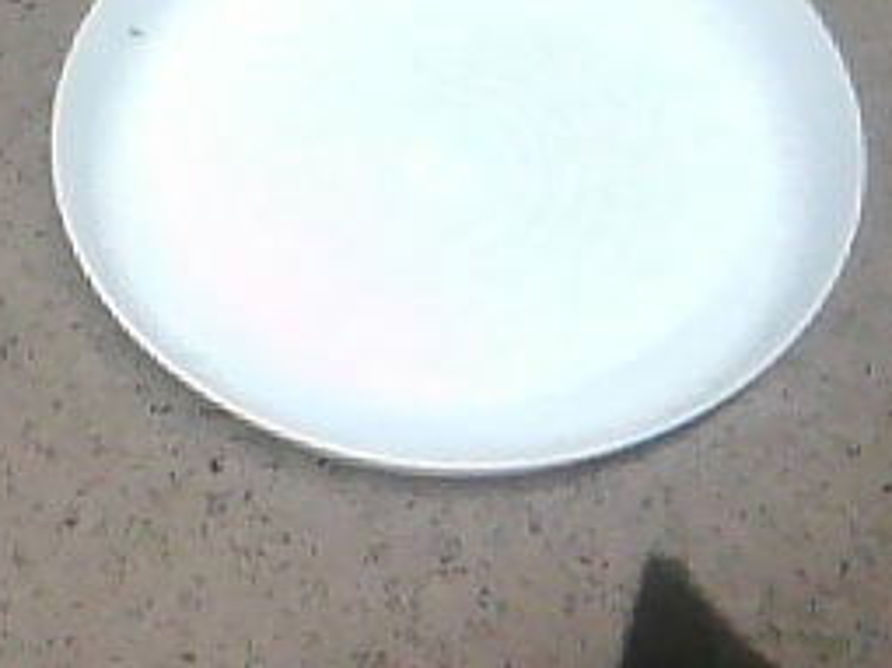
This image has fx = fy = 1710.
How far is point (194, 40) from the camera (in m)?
0.424
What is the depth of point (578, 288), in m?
0.383
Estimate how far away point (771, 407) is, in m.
0.370
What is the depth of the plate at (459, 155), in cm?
38.3
